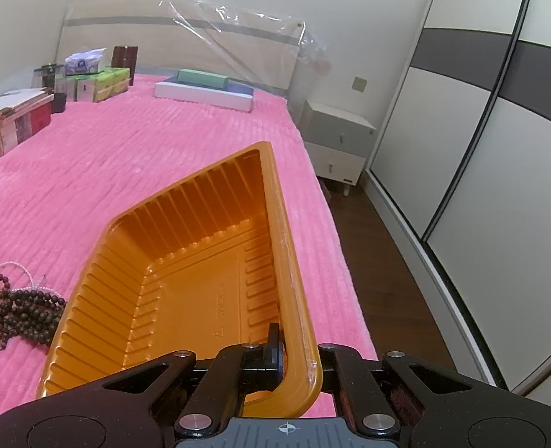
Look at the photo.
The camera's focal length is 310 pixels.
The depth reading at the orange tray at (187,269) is 268 millimetres.
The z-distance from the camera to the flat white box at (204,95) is 994 millimetres.
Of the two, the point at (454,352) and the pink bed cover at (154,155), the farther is the point at (454,352).
